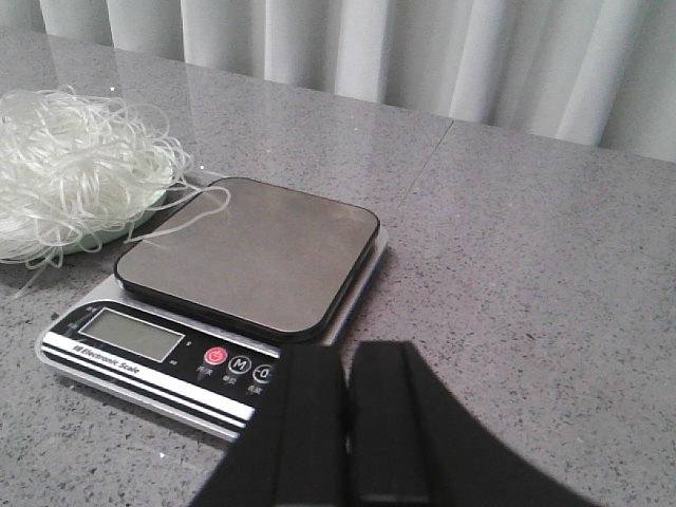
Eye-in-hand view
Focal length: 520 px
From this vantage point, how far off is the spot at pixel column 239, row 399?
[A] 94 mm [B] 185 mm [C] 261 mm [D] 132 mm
C
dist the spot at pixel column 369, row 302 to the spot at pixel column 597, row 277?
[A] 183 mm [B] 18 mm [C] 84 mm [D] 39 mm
A
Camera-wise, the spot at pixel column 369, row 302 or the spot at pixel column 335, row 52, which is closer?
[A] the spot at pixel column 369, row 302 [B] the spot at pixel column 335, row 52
A
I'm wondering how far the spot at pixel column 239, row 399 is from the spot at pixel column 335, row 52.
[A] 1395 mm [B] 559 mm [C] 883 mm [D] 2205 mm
B
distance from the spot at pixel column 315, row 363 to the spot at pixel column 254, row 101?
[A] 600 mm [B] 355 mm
A
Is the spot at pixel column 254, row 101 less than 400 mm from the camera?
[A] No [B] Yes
A
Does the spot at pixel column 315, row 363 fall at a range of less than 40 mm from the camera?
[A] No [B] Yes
A
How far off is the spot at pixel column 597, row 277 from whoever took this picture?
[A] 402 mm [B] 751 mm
A
